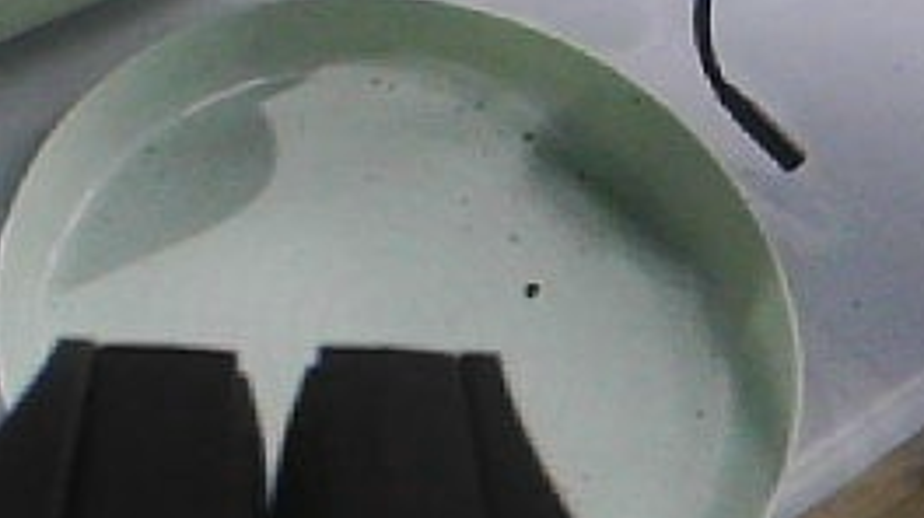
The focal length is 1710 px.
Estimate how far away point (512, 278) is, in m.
0.418
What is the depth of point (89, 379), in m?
0.108
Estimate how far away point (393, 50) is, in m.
0.453
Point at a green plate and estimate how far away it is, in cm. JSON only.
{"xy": [295, 176], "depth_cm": 43.1}
